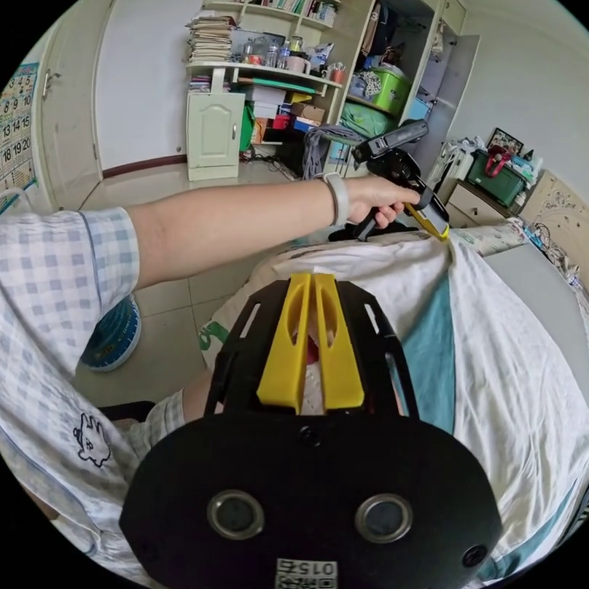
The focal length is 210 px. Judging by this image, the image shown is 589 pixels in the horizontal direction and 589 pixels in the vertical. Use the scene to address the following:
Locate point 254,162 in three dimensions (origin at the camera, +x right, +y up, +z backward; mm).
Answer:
(-427, 1325, -1841)

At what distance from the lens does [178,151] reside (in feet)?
5.353

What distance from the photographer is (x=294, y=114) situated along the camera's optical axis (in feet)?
4.832

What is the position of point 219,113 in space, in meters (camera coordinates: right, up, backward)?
(-0.587, 1.317, -1.124)

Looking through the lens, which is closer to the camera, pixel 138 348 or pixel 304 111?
pixel 138 348

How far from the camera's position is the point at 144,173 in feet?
4.931

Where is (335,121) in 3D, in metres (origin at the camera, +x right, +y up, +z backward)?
(0.338, 1.523, -1.418)

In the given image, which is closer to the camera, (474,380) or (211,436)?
(211,436)

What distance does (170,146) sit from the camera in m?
1.557

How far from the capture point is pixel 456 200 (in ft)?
4.397

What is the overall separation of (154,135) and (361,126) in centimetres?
204.9

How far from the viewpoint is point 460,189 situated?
1.274 meters

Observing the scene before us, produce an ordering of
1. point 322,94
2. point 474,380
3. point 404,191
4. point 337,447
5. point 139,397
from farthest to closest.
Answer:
1. point 322,94
2. point 139,397
3. point 404,191
4. point 474,380
5. point 337,447

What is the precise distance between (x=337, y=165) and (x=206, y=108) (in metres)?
1.172

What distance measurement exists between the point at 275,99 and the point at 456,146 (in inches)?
66.80

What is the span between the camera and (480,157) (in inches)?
44.63

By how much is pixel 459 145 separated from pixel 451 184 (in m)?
0.397

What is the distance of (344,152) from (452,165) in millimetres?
1016

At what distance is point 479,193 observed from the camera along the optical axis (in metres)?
1.200

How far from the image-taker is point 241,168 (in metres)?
1.717

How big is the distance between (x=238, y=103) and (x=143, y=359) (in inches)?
67.35

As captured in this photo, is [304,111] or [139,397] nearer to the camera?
[139,397]

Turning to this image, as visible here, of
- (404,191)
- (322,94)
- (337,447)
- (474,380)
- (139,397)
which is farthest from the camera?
(322,94)
